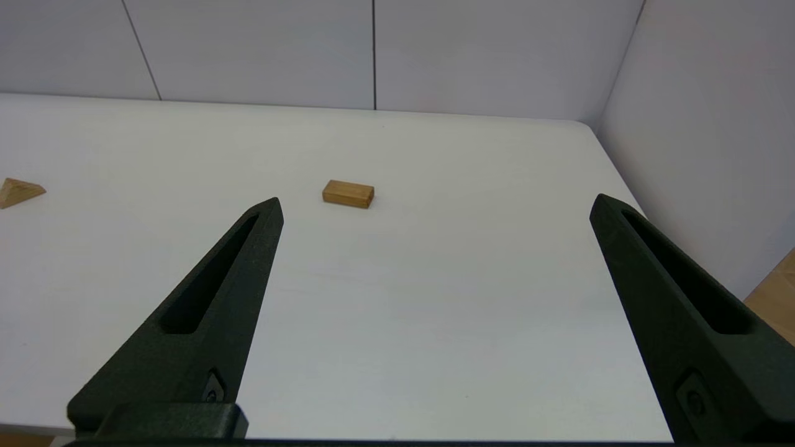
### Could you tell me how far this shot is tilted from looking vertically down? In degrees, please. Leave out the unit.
50

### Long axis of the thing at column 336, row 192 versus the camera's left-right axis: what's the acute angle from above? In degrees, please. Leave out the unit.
17

